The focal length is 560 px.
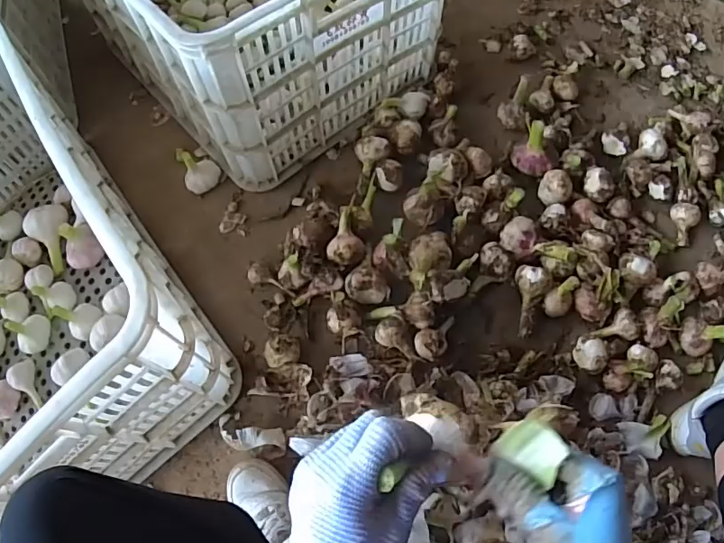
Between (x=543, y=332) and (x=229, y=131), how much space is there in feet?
1.746

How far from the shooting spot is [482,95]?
3.086 feet

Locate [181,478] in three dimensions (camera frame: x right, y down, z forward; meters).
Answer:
(-0.265, 0.286, 0.729)

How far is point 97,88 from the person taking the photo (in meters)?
1.007

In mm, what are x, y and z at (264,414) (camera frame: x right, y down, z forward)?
(-139, 197, 756)

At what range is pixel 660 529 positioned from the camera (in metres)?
0.642

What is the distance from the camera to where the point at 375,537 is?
0.287 metres

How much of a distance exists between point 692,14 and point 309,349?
116.4 centimetres

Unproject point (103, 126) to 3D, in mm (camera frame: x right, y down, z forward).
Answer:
(-499, -305, 981)

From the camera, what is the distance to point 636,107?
94.6 centimetres

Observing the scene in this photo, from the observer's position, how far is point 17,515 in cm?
31.4

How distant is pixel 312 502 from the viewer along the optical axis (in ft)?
0.986

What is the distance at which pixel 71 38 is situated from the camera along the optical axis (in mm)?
1064

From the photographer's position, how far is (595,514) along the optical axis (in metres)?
0.284
